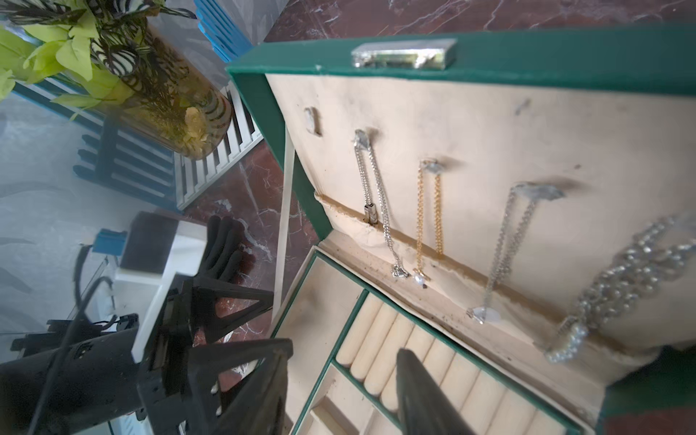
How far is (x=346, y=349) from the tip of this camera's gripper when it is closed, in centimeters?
13.2

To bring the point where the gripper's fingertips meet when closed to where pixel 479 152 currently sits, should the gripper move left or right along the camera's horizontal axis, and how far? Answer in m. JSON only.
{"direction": "right", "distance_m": 0.055}

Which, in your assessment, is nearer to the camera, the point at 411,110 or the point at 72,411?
the point at 411,110

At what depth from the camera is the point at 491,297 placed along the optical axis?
149 millimetres

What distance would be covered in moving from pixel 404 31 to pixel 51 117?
644 millimetres

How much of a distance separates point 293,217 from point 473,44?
30.8cm

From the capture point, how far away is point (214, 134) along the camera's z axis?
0.480 m

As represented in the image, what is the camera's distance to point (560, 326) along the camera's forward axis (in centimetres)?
12.9

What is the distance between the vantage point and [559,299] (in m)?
0.121

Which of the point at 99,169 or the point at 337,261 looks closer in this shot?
the point at 337,261

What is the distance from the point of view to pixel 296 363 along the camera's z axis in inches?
9.34

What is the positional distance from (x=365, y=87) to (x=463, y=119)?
0.046 metres

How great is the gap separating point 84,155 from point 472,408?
59.4 centimetres

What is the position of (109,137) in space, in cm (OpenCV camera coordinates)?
(-42.3, -13.9, 44.6)

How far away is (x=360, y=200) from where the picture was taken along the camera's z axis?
0.614ft

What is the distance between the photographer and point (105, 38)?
0.278 metres

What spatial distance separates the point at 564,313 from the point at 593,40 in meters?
0.118

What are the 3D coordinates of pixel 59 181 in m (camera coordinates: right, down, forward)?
(-0.576, -0.073, 0.500)

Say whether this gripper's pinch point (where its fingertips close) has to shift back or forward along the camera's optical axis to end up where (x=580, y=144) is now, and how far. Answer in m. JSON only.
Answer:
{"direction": "back", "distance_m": 0.020}

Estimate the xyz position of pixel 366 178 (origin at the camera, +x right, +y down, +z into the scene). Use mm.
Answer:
(17, -25, 160)

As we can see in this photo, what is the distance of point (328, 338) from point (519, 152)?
20.3 cm

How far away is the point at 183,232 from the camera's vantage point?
0.165 metres

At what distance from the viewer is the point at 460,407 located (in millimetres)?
167

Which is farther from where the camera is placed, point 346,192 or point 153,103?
point 153,103

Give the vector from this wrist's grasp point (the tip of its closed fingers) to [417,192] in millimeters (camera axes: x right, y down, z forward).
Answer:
(43, -65, 44)

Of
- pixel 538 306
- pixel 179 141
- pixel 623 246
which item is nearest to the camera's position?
pixel 623 246

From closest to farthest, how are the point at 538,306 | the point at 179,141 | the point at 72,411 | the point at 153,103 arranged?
the point at 538,306 → the point at 72,411 → the point at 153,103 → the point at 179,141
